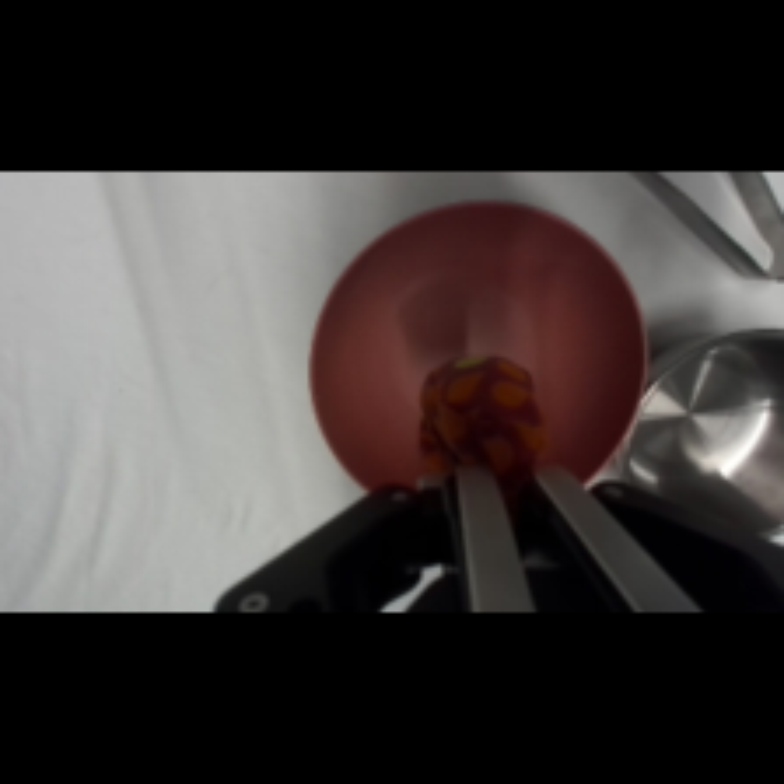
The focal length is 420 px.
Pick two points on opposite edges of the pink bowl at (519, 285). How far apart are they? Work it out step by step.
True span ~ 17.4 cm
Edges: (311, 349), (644, 339)
Span in pixels = sqrt((644 - 311)**2 + (349 - 339)**2) = 333 px
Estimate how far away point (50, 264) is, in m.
0.267
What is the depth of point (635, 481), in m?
0.292
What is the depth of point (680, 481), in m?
0.293
